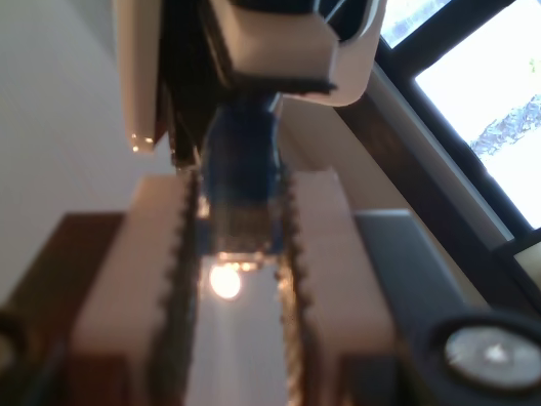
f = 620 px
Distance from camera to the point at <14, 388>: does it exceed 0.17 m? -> no
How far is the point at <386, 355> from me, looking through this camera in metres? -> Around 0.079 m.
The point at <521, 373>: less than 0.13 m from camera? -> yes
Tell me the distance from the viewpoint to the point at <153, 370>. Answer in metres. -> Its depth is about 0.076 m.
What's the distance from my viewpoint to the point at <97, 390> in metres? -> 0.073 m.
